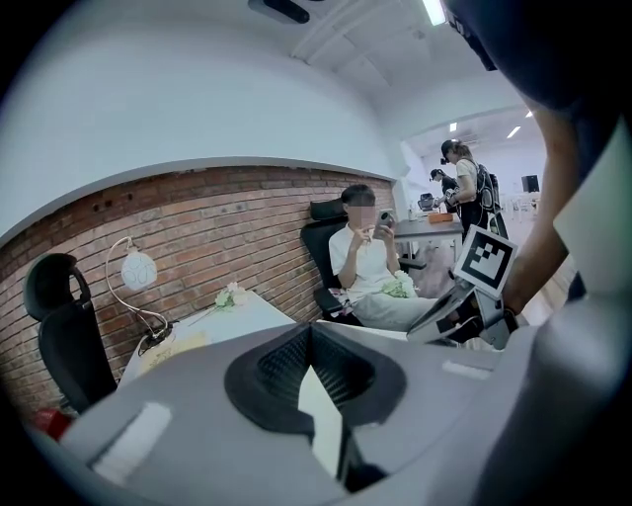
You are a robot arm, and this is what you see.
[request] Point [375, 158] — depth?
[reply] 1.671 m
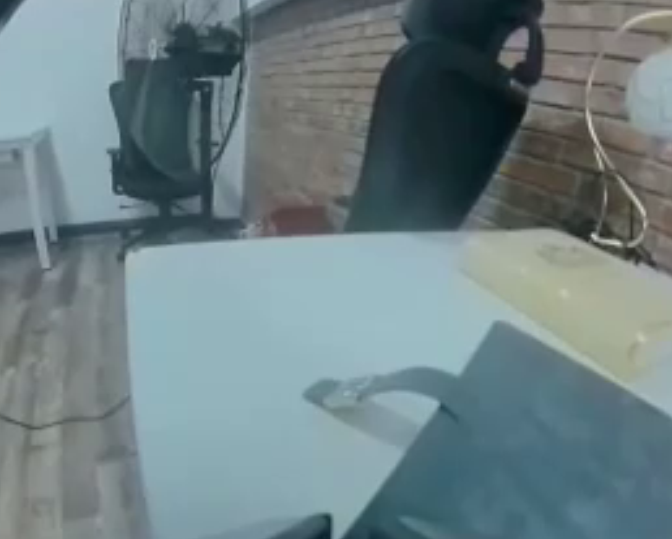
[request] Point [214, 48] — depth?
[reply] 1.132 m
